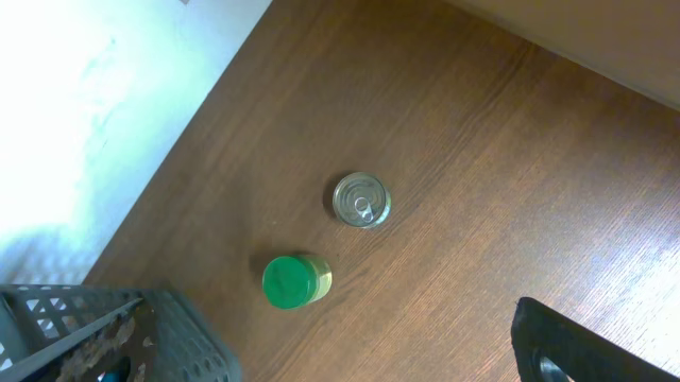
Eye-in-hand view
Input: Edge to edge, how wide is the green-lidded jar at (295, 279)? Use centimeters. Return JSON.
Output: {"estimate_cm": 6.3}
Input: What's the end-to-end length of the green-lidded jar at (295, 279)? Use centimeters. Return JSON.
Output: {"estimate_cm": 9.3}
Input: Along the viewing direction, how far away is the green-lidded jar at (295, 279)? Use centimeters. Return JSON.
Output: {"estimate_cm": 42.3}
